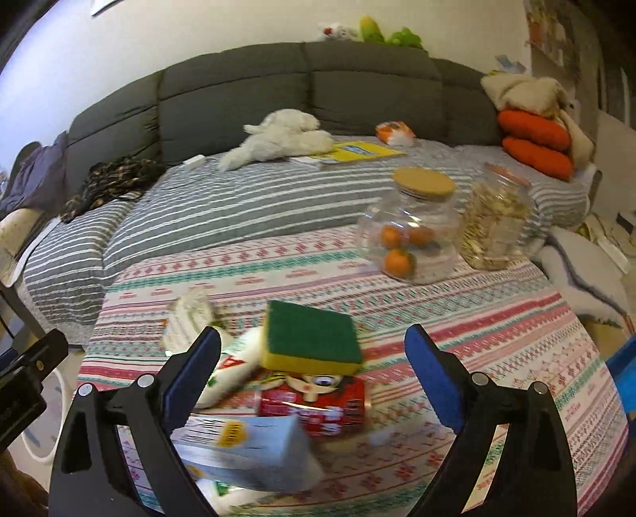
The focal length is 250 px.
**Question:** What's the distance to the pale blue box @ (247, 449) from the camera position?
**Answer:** 0.115 m

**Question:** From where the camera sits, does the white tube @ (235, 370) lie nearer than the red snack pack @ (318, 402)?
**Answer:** no

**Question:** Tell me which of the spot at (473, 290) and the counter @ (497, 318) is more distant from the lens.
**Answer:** the spot at (473, 290)

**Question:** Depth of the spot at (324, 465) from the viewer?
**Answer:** 0.152 m

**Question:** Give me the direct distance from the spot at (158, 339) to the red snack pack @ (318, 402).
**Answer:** 0.221 m

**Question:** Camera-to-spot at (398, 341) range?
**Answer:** 0.241 m

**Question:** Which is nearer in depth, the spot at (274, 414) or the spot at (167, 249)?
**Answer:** the spot at (274, 414)

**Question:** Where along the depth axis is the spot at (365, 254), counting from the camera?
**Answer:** 0.353 m

